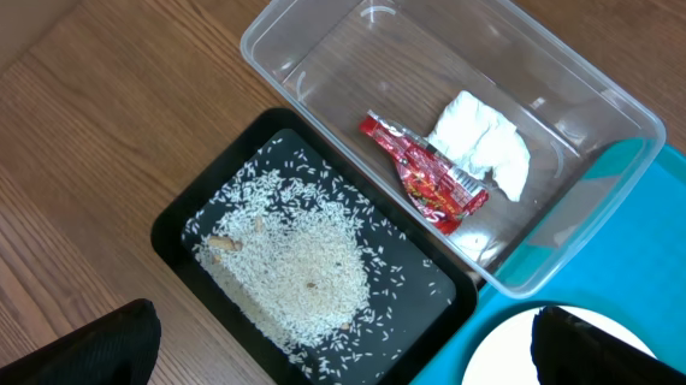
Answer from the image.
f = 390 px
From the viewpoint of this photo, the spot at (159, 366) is 40.1 cm away.
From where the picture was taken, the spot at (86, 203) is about 43.0 cm away.
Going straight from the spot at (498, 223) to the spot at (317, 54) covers 26.3 cm.
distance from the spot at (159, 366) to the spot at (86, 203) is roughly 19.2 cm
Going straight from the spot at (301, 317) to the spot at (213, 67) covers 28.9 cm.
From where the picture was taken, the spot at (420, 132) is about 41.0 cm away.
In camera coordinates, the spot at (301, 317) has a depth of 39.3 cm.
